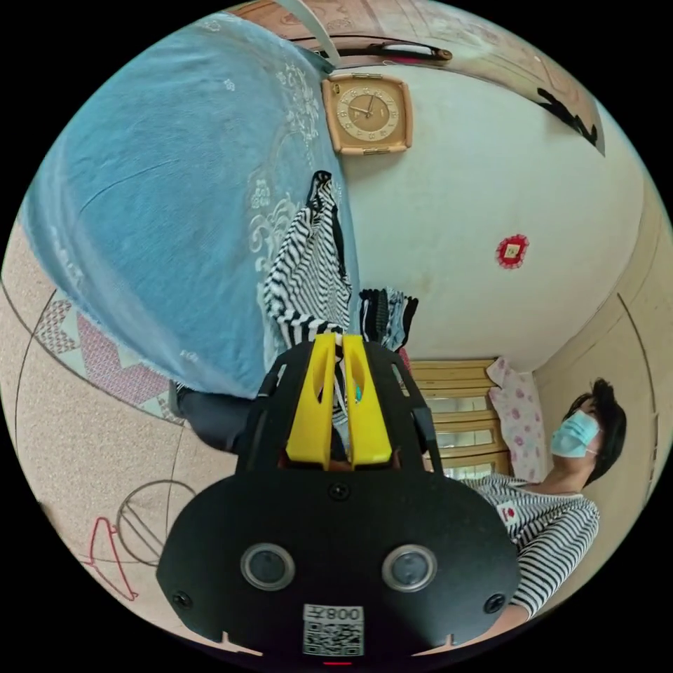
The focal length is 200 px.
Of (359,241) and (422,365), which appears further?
(422,365)

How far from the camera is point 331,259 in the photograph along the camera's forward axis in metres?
0.635

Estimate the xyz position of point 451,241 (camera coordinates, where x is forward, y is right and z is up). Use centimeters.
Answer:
(109.7, 74.8, 67.5)

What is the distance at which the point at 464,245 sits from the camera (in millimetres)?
1095

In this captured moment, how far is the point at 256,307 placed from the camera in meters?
0.257

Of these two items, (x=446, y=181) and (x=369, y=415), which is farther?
(x=446, y=181)

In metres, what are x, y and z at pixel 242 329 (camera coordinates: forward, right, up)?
(0.236, -0.128, 0.016)

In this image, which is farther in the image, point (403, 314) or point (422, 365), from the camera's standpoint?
point (422, 365)

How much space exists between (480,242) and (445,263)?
30.7 cm

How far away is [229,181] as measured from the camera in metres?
0.169

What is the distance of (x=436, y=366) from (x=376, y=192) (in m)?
2.144

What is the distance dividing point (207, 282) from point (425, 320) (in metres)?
1.935

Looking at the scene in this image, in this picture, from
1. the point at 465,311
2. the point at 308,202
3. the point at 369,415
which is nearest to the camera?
the point at 369,415

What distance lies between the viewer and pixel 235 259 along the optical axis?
8.29 inches

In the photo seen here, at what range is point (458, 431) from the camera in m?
1.916

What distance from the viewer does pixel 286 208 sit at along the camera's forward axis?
1.063 feet

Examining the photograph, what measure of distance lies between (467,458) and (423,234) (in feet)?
7.590

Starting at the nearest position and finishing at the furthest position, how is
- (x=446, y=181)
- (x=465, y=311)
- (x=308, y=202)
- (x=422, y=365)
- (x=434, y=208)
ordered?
(x=308, y=202) → (x=446, y=181) → (x=434, y=208) → (x=465, y=311) → (x=422, y=365)

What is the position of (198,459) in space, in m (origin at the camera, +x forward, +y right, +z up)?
(0.693, -0.689, -0.567)

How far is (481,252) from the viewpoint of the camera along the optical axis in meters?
1.108

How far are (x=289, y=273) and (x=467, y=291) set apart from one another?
5.347 ft

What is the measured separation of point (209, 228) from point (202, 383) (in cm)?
33.7

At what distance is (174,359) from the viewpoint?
9.36 inches
